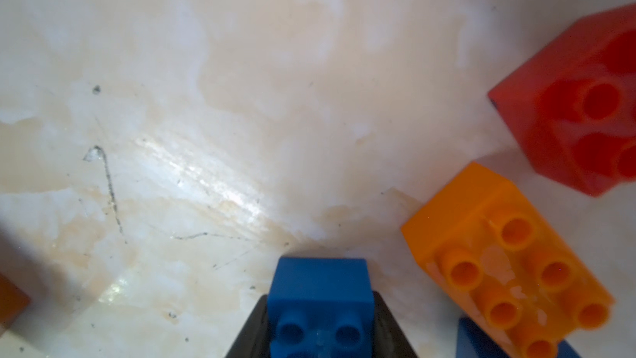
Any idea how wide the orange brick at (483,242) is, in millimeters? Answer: 31 mm
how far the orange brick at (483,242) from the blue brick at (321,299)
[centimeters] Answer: 4.8 cm
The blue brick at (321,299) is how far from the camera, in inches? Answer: 3.0 in
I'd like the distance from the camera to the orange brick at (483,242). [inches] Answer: 2.8 in
